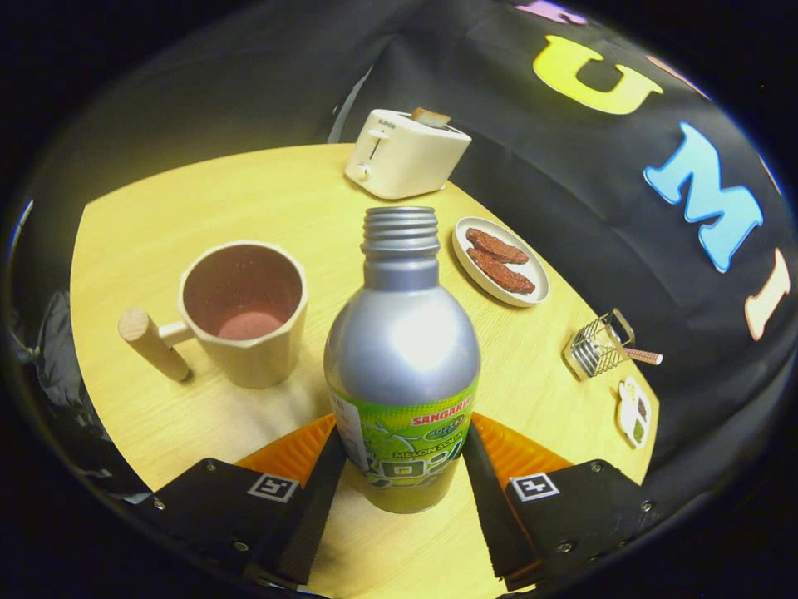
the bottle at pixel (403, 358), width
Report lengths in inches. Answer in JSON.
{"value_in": 2.1}
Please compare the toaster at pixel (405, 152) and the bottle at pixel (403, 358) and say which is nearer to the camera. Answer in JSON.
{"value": "bottle"}
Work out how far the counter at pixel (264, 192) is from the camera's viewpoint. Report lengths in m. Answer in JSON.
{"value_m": 0.360}
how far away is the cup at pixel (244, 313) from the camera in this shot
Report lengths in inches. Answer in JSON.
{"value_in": 7.7}
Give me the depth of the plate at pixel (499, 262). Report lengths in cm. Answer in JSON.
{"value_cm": 40.0}
